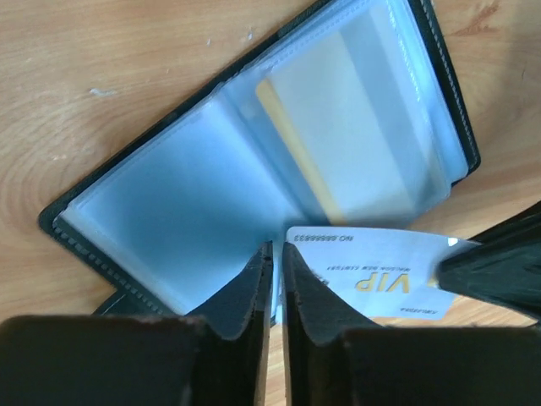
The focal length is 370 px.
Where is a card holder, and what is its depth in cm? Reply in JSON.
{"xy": [193, 194], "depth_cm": 13.2}
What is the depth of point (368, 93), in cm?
13.5
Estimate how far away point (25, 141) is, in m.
0.113
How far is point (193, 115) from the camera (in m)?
0.121
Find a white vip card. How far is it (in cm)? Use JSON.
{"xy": [371, 271], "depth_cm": 16.4}
